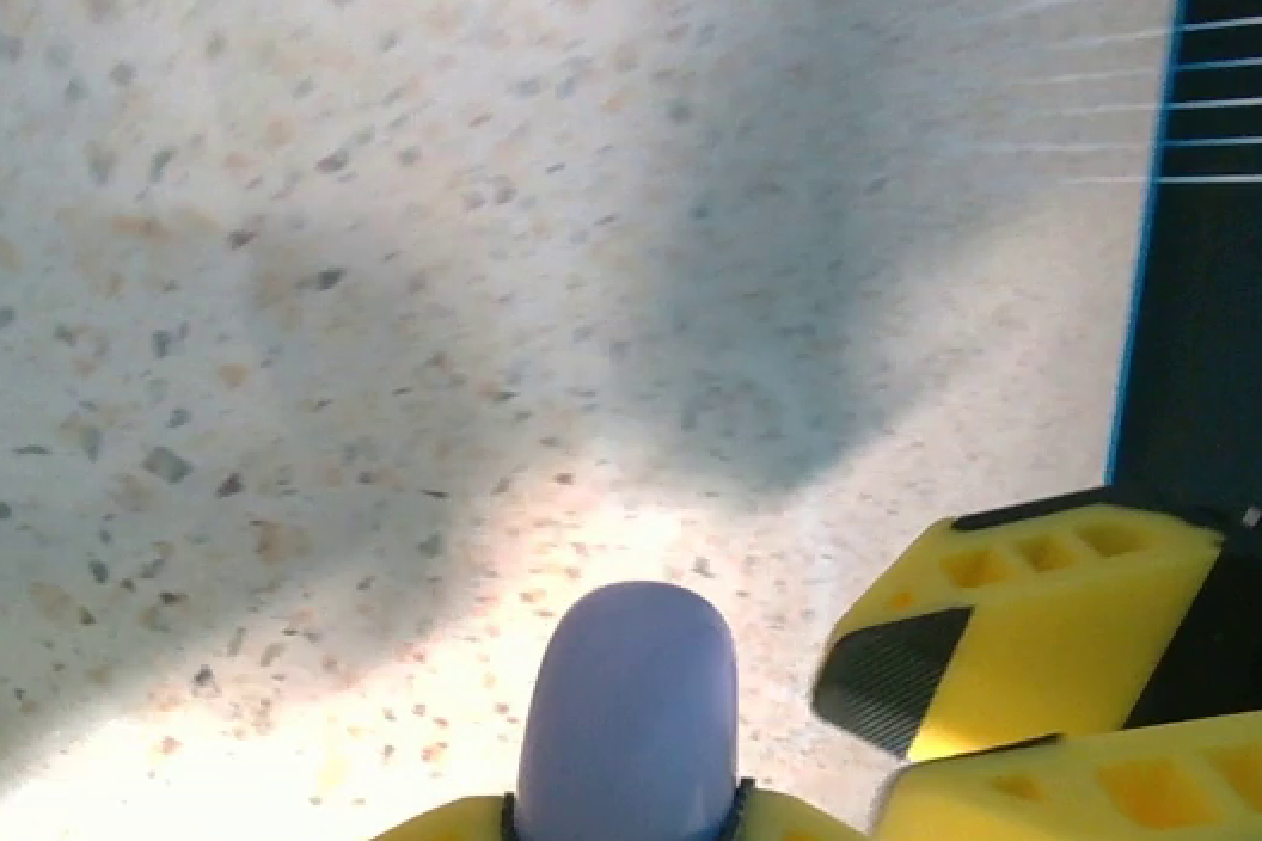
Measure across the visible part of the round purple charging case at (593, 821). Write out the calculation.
Physical size ≈ 1.7 cm
Edge pixels: (515, 812), (717, 836)
Size in the image = sqrt((717 - 515)^2 + (836 - 812)^2) = 203 px
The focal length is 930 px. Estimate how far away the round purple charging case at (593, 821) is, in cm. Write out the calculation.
Distance = focal length * physical size / size in the image = 930 * 1.7 / 203 = 7.8 cm
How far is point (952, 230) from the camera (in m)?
0.258
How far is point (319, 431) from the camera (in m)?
0.111
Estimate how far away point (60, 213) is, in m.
0.085
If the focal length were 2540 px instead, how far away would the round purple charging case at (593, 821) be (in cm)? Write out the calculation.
Distance = focal length * physical size / size in the image = 2540 * 1.7 / 203 = 21.3 cm
